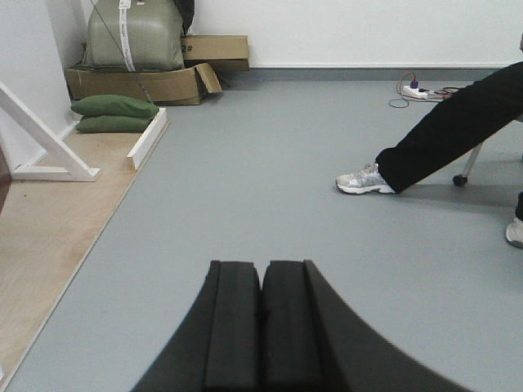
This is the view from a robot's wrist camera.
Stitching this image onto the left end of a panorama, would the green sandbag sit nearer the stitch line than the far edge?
No.
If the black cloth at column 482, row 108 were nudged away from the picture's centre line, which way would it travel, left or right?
Right.
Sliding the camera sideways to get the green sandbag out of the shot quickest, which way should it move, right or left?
Right.
